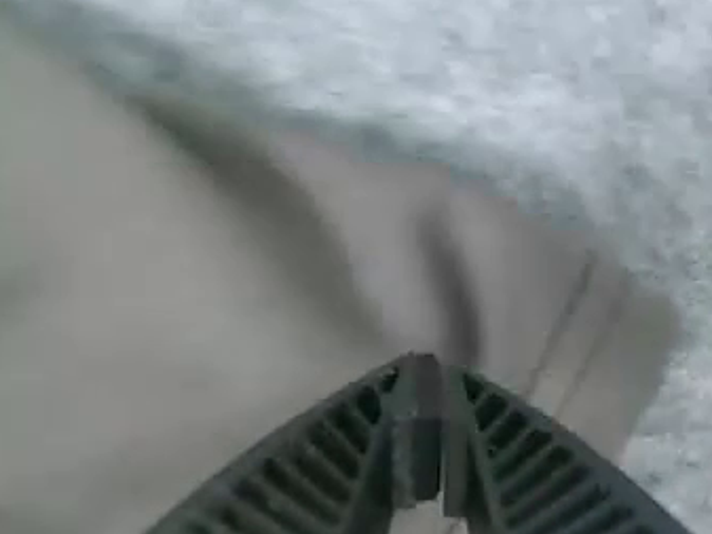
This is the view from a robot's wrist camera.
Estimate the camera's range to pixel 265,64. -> About 165 mm
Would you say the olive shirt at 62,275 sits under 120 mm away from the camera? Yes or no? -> No
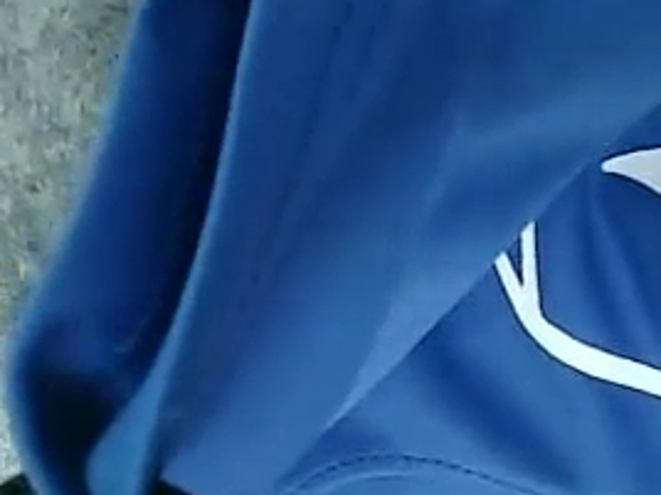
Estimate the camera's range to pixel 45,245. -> About 216 mm
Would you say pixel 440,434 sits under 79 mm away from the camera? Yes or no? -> No
